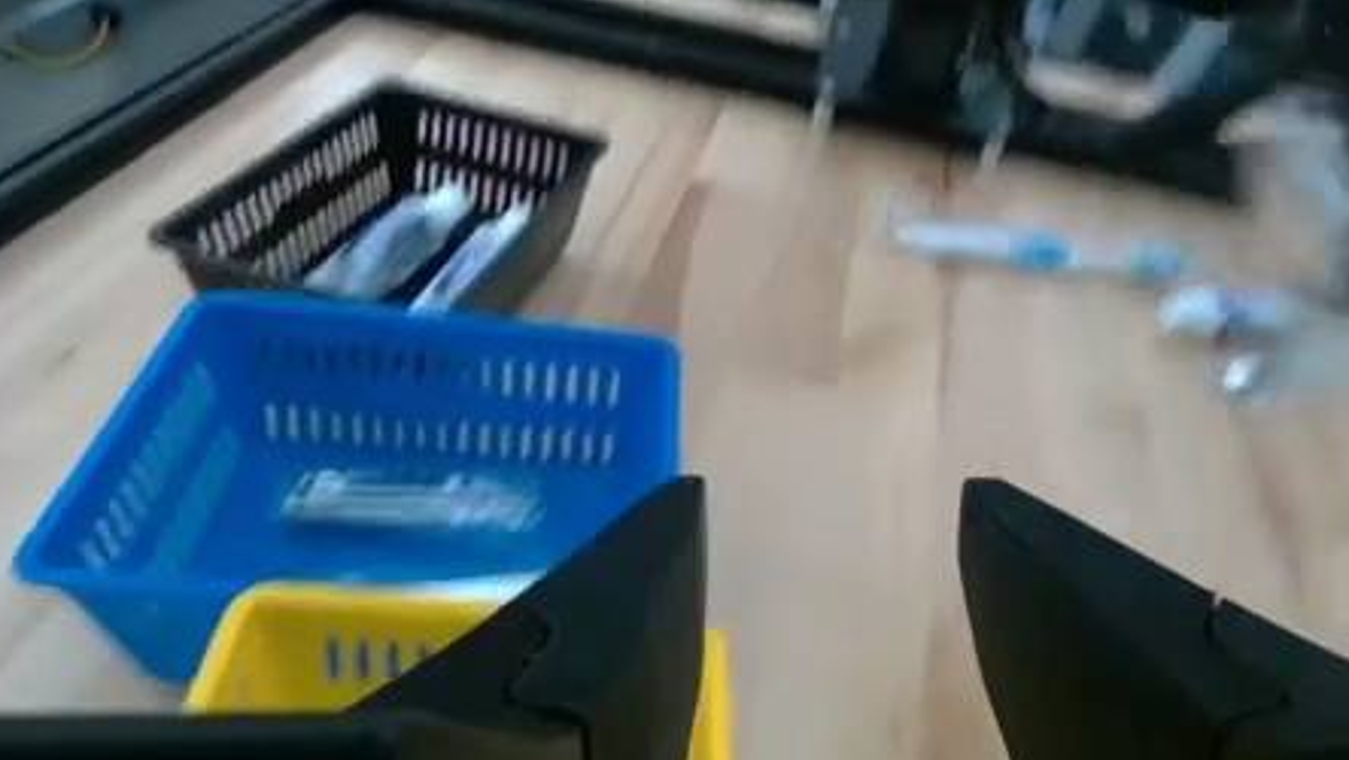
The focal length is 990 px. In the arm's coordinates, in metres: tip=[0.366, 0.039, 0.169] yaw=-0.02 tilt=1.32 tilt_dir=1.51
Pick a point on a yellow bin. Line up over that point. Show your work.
Yellow bin: at (265, 667)
Where the gripper would land: below the picture
Offset right in the picture ≈ -0.104 m
Offset up in the picture ≈ 0.067 m
Picture right, in the arm's axes = (cos(yaw), sin(yaw)) = (cos(-0.02), sin(-0.02)) = (1.000, -0.020)
Picture up, in the arm's axes = (-sin(yaw), cos(yaw)) = (0.020, 1.000)
Move = offset right × picture right + offset up × picture up = -0.104 × (1.000, -0.020) + 0.067 × (0.020, 1.000) = (-0.103, 0.069) m
Goal = tip + move = (0.366, 0.039) + (-0.103, 0.069) = (0.263, 0.108) m
Distance to move = √((-0.103)² + 0.069²) = 0.124 m
Lined up to begin with (within 0.02 m)? 0.124 ≥ 0.02, so no
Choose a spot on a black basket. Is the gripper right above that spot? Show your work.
Black basket: at (408, 141)
Where the gripper would land: below the picture
Offset right in the picture ≈ -0.151 m
Offset up in the picture ≈ 0.349 m
Picture right, in the arm's axes = (cos(yaw), sin(yaw)) = (cos(-0.02), sin(-0.02)) = (1.000, -0.020)
Picture up, in the arm's axes = (-sin(yaw), cos(yaw)) = (0.020, 1.000)
Move = offset right × picture right + offset up × picture up = -0.151 × (1.000, -0.020) + 0.349 × (0.020, 1.000) = (-0.144, 0.352) m
Goal = tip + move = (0.366, 0.039) + (-0.144, 0.352) = (0.222, 0.391) m
Distance to move = √((-0.144)² + 0.352²) = 0.380 m
Lined up (within 0.02 m)? 0.380 ≥ 0.02, so no
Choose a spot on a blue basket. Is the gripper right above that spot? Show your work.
Blue basket: at (293, 384)
Where the gripper would land: below the picture
Offset right in the picture ≈ -0.141 m
Offset up in the picture ≈ 0.179 m
Picture right, in the arm's axes = (cos(yaw), sin(yaw)) = (cos(-0.02), sin(-0.02)) = (1.000, -0.020)
Picture up, in the arm's axes = (-sin(yaw), cos(yaw)) = (0.020, 1.000)
Move = offset right × picture right + offset up × picture up = -0.141 × (1.000, -0.020) + 0.179 × (0.020, 1.000) = (-0.137, 0.182) m
Goal = tip + move = (0.366, 0.039) + (-0.137, 0.182) = (0.229, 0.221) m
Distance to move = √((-0.137)² + 0.182²) = 0.228 m
Lined up (within 0.02 m)? 0.228 ≥ 0.02, so no
